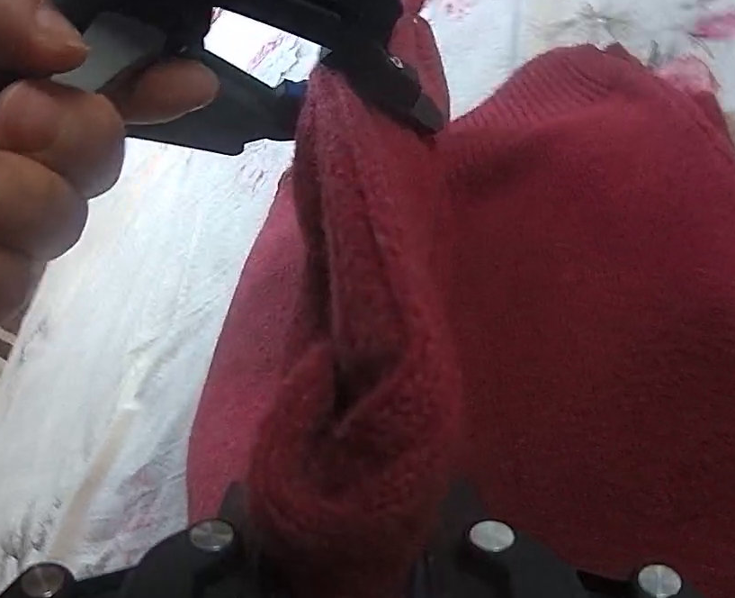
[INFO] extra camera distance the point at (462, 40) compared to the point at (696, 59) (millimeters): 176
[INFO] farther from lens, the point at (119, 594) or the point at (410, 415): point at (410, 415)
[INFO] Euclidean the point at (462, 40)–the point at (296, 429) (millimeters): 383
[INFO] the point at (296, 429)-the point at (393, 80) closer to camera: point at (296, 429)
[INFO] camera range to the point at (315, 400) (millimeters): 97
